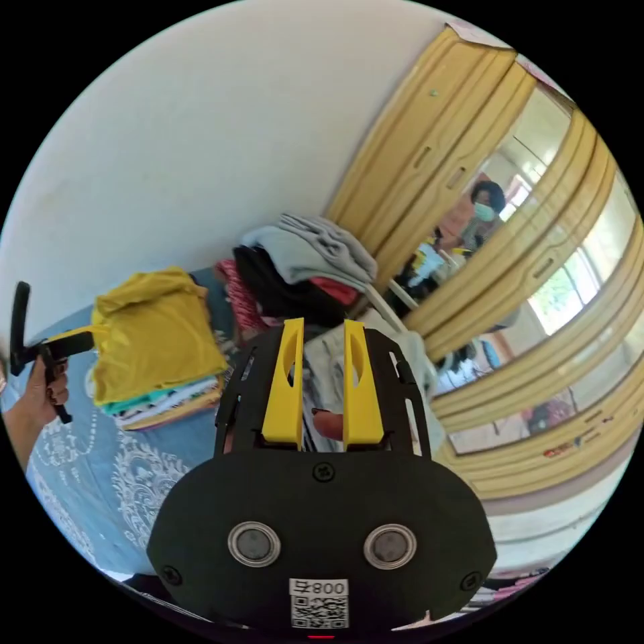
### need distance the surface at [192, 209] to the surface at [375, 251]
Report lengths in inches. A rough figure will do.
32 inches.

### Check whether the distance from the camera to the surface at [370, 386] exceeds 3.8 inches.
No.

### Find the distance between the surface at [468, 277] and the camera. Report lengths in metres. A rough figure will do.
0.61 metres.

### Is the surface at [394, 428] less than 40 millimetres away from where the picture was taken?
No.

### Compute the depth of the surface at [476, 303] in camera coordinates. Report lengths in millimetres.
630 millimetres.

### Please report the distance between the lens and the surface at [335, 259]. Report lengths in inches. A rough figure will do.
20 inches.

